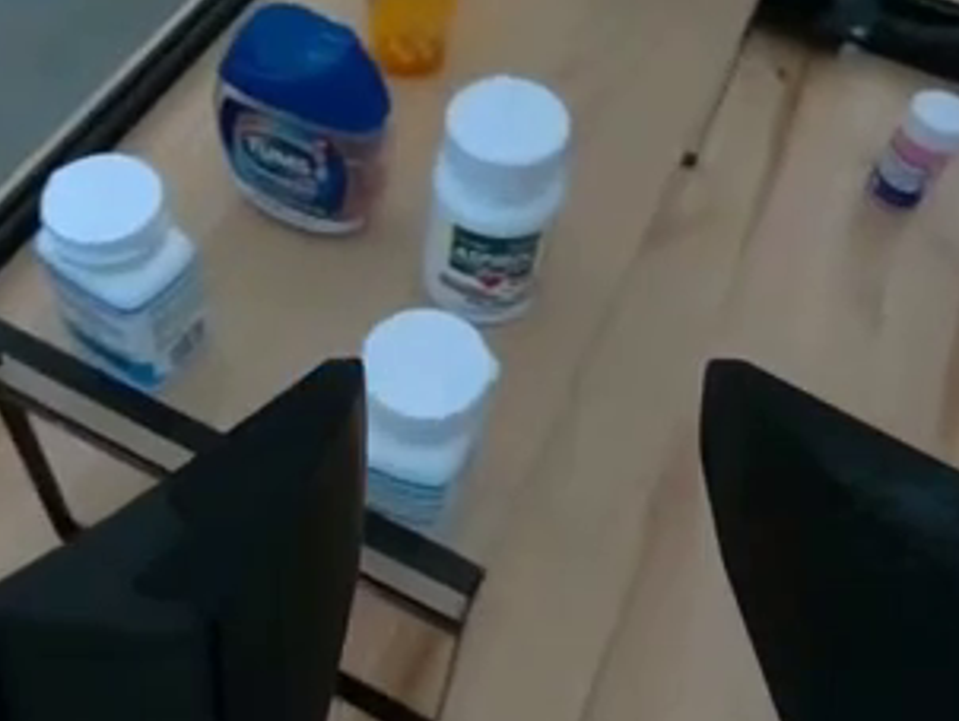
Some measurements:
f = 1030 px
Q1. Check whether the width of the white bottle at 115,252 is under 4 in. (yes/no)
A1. yes

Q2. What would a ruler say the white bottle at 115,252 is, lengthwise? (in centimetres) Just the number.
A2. 8.5

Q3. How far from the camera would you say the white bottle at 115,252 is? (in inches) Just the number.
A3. 13.0

